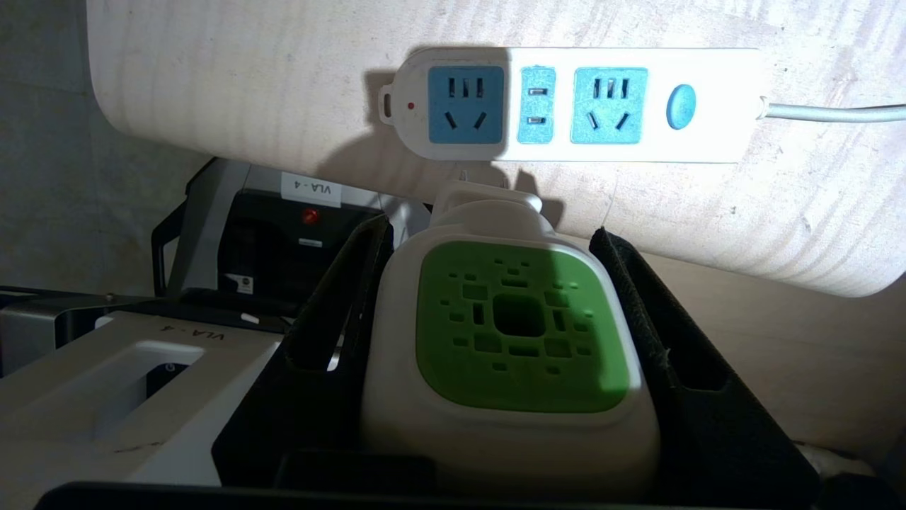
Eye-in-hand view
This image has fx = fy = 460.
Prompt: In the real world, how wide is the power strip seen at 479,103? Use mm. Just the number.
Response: 48

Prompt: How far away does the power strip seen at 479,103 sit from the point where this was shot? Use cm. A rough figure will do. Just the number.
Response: 20

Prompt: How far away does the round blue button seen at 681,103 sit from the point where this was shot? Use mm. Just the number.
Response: 203

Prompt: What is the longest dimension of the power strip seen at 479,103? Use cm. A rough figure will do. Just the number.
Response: 18

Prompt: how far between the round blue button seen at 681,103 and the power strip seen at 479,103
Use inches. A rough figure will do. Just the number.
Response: 4

